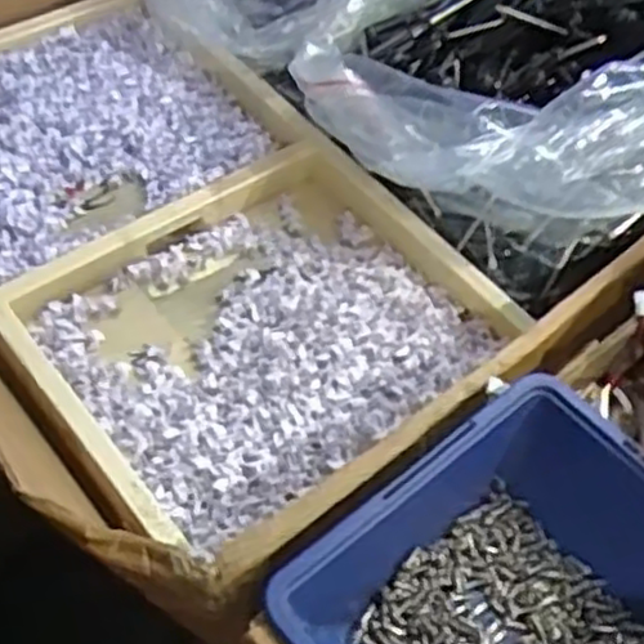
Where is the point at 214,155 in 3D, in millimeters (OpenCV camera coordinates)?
(-56, -87, 463)

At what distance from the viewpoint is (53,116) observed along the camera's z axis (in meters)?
0.445

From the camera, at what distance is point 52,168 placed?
0.438 metres

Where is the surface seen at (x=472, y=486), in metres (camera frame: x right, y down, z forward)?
(0.057, 0.063, 0.341)

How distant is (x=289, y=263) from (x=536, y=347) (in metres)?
0.126

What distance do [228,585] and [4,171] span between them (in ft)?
0.775

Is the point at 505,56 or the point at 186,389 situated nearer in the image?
the point at 186,389

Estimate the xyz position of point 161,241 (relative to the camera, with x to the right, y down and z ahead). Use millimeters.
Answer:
(-76, -38, 419)

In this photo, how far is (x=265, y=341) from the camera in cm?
39.4

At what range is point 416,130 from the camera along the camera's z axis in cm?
39.5

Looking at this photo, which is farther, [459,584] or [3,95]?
[3,95]

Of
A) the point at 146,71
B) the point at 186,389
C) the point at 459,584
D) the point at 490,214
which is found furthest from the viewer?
the point at 146,71

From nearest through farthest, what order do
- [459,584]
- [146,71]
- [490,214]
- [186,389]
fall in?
[459,584], [186,389], [490,214], [146,71]

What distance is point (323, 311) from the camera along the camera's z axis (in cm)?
40.8

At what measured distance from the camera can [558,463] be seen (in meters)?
0.353

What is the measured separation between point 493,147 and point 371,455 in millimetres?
139

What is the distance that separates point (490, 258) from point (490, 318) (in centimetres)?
3.1

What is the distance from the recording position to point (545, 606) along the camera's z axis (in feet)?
1.111

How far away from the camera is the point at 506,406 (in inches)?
12.93

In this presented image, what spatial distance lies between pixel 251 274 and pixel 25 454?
0.457ft

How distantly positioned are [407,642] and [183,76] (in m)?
0.325

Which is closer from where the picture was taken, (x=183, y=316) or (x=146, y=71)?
(x=183, y=316)

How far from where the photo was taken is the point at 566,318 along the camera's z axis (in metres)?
0.374
